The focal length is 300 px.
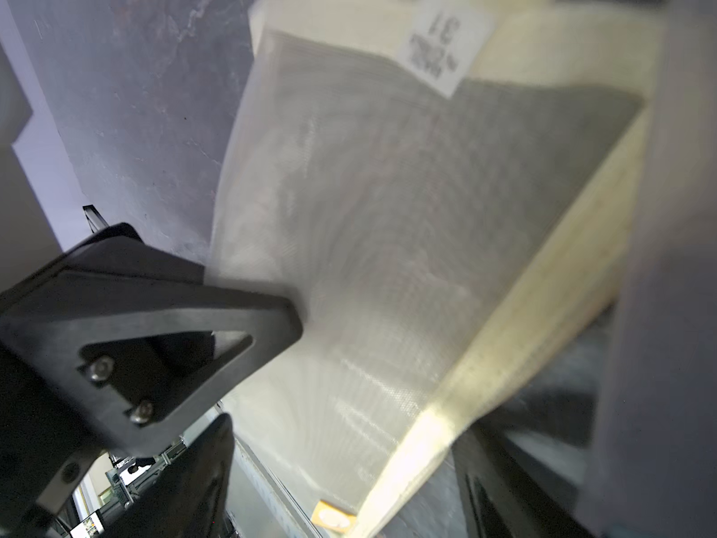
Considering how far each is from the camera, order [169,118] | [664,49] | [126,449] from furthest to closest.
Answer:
1. [169,118]
2. [126,449]
3. [664,49]

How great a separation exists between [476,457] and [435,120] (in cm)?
8.5

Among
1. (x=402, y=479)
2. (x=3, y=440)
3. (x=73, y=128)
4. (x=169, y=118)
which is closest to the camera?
(x=3, y=440)

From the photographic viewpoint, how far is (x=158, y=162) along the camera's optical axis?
193 millimetres

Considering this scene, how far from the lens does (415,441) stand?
0.111 metres

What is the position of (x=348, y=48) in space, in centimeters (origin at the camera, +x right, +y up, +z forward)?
(-0.2, 5.0, 7.2)

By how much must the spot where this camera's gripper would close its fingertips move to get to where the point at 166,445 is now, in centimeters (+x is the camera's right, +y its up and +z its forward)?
(-6.3, -1.0, 0.8)

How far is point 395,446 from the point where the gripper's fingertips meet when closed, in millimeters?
35

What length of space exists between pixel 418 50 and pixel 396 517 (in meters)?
0.174

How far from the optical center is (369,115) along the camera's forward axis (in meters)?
0.075

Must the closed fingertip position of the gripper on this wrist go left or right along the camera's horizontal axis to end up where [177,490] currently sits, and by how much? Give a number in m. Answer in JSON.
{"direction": "left", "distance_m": 0.038}

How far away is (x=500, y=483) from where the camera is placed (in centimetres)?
7.9

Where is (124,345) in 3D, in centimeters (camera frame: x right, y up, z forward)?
(-7.7, -2.4, 9.5)

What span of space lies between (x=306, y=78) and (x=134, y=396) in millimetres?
107

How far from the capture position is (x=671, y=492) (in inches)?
2.57

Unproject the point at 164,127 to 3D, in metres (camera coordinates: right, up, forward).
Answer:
(-0.113, 0.076, 0.166)

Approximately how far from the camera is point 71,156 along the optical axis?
44.0cm

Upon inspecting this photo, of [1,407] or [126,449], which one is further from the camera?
[126,449]

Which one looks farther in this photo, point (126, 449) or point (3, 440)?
point (126, 449)

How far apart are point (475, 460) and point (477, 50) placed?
0.313 feet

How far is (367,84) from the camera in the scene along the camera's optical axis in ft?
0.236

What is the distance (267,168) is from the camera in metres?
0.110

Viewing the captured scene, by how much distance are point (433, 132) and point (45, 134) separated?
0.660 metres

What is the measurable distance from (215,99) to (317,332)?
102 millimetres

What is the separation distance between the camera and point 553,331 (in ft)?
0.220

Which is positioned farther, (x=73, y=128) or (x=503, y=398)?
(x=73, y=128)

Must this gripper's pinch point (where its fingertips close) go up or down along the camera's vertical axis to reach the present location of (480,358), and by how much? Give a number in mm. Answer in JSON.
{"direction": "up", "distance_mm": 27}
